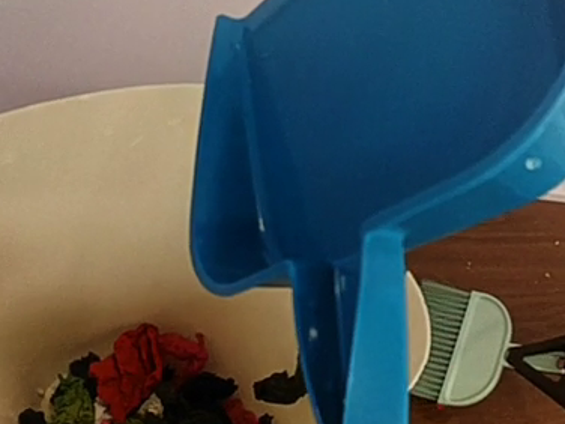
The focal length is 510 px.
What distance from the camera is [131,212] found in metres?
0.330

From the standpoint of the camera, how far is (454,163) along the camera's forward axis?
3.78 inches

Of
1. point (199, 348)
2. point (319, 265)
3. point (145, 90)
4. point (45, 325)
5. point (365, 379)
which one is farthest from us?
point (199, 348)

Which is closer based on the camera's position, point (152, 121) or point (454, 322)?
point (152, 121)

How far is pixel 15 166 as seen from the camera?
0.831 feet

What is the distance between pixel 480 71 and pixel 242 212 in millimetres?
77

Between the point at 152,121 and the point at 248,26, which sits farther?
the point at 152,121

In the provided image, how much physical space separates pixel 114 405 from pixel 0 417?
0.328 feet

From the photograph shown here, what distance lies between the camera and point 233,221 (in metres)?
0.141

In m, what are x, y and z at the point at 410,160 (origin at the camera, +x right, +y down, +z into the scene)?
(0.027, -0.011, 0.105)

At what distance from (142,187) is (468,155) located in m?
0.258

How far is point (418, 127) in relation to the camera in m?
0.105

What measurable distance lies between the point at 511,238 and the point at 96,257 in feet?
1.903

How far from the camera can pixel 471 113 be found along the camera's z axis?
9.5 centimetres

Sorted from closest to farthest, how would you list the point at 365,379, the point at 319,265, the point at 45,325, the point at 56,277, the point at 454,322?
the point at 365,379, the point at 319,265, the point at 56,277, the point at 45,325, the point at 454,322

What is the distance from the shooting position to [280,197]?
0.140 meters

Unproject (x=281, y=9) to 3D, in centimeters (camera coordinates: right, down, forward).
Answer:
(-0.2, -6.7, 16.0)

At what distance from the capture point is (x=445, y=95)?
0.100 m

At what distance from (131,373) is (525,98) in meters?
0.378

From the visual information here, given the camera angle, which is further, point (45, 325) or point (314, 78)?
point (45, 325)

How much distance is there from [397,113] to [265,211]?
0.051 m

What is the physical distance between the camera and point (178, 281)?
40.0 cm

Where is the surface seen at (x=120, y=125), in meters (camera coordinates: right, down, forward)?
(-0.094, -0.049, 0.280)
